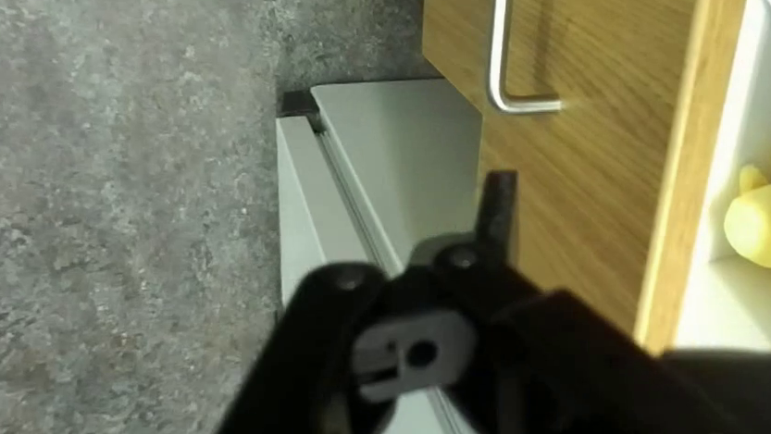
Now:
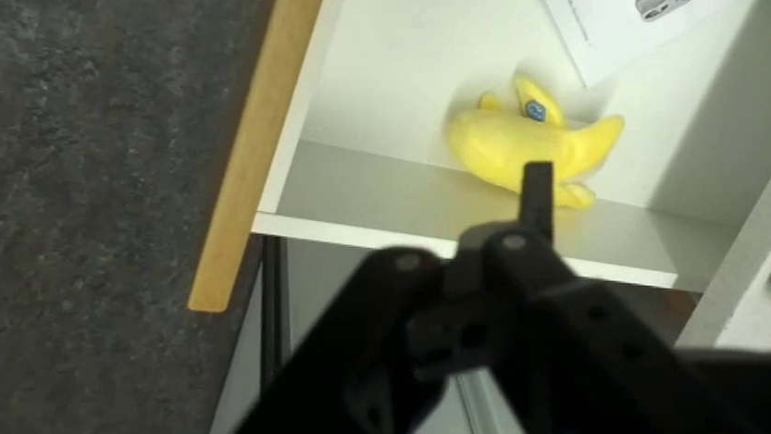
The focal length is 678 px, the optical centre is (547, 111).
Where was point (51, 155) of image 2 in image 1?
[9, 343]
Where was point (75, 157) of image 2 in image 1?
[37, 336]
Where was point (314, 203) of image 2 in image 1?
out of view
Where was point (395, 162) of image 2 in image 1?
hidden
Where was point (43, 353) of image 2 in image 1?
out of view
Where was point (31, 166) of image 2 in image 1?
out of view
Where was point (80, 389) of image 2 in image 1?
out of view
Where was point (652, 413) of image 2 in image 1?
on the gripper
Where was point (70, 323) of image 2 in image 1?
out of view
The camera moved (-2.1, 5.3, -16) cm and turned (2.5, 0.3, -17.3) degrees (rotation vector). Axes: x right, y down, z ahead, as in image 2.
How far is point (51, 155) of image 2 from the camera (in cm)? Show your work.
Same point in image 1: (9, 343)
Lens distortion: small
Without the rotation = (9, 343) rotated by (-2.5, -0.3, 17.3) degrees = (-52, 202)
Disparity in x = -52 − 51 = -103 px
Pixels from centre = -52 − 547 = -599 px
Depth = (focal length × move right − pixels from centre × move ahead) ÷ disparity = (678 × (-2.1) − (-599) × (-16)) ÷ (-103) = (-1423.8 − 9584) ÷ (-103) = -11007.8 ÷ (-103) = 106.9 cm
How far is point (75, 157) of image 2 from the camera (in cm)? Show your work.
Same point in image 1: (37, 336)
Lens distortion: small
Without the rotation = (37, 336) rotated by (-2.5, -0.3, 17.3) degrees = (-23, 204)
Disparity in x = -23 − 75 = -98 px
Pixels from centre = -23 − 547 = -570 px
Depth = (focal length × move right − pixels from centre × move ahead) ÷ disparity = (678 × (-2.1) − (-570) × (-16)) ÷ (-98) = (-1423.8 − 9120) ÷ (-98) = -10543.8 ÷ (-98) = 107.6 cm
